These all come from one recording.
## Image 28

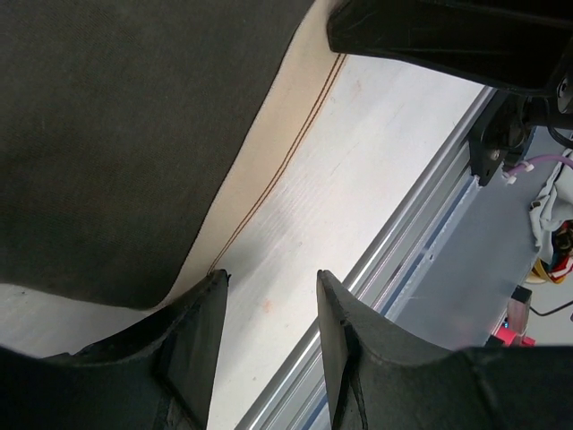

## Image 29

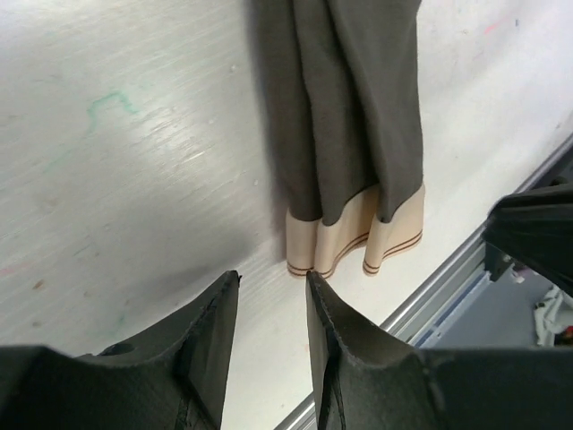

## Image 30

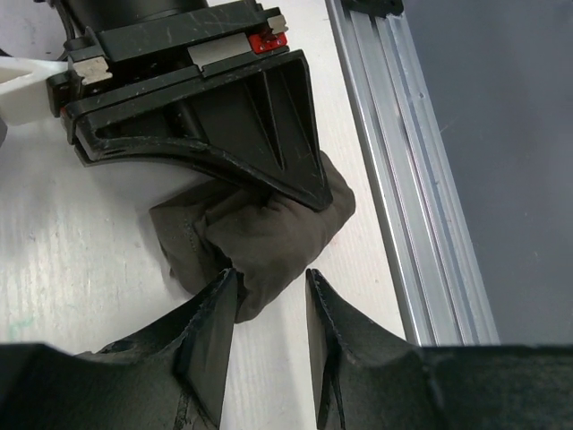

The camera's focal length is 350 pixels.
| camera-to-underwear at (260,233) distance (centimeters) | 17.4 |
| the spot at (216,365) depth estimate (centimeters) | 10.0 |
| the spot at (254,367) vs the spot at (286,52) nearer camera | spot at (286,52) |
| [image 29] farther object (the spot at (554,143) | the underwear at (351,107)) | spot at (554,143) |
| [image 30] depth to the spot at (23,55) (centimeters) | 18.7 |
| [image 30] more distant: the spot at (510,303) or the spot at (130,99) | spot at (510,303) |
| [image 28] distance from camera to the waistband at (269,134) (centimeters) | 14.5 |
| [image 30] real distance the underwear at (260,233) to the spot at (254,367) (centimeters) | 8.4 |
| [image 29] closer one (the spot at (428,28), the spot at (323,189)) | spot at (323,189) |
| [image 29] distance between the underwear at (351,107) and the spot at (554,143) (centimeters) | 33.4 |
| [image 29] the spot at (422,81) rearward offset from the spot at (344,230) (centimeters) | 2.9 |
